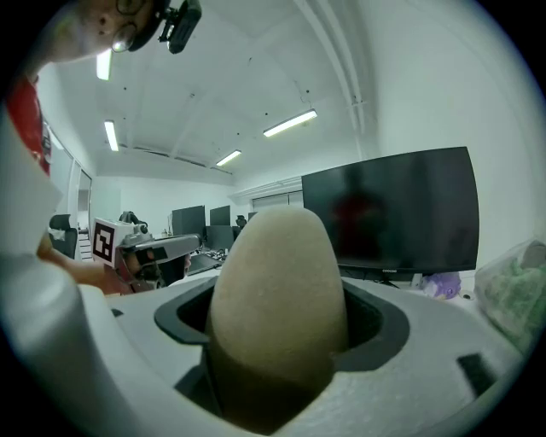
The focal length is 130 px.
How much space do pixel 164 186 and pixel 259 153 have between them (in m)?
3.62

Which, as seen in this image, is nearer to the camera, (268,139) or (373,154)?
(373,154)

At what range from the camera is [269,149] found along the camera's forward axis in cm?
418.8

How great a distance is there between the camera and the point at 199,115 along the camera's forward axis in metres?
2.34

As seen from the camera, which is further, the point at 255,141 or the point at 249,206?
the point at 249,206

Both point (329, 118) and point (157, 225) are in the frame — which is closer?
point (329, 118)

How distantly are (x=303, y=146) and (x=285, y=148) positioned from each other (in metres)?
0.65

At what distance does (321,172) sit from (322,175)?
0.01 m

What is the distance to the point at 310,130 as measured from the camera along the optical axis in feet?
10.02

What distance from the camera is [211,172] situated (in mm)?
5072

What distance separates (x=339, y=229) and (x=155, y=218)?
502.3 centimetres

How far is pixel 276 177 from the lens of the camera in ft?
13.99

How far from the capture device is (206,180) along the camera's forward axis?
192.06 inches

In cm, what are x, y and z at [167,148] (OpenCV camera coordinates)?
(-366.9, -231.5, 339.4)

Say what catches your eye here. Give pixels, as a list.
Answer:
- case (277, 299)

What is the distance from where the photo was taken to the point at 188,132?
113.63 inches

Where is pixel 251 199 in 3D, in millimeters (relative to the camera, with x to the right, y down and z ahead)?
(-997, -732, 5598)

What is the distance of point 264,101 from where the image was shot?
87.13 inches
